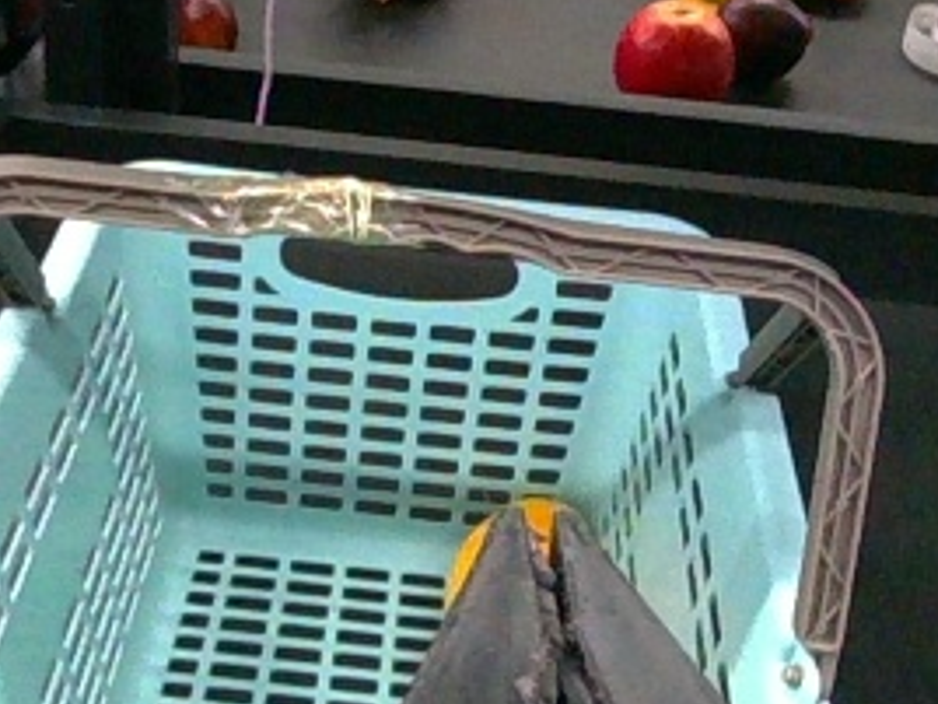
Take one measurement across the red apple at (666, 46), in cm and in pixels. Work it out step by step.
Real size: about 9.2 cm
Endpoints: (619, 42), (734, 53)
Size in pixels = sqrt((734 - 619)^2 + (53 - 42)^2) = 116 px
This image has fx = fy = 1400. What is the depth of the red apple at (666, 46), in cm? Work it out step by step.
Distance from the camera = focal length * real size / size in pixels = 1400 * 9.2 / 116 = 111.0 cm
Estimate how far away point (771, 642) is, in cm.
43.1
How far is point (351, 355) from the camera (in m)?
0.660
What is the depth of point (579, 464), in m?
0.679
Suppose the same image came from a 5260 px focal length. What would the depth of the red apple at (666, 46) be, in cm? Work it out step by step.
Distance from the camera = focal length * real size / size in pixels = 5260 * 9.2 / 116 = 417.2 cm
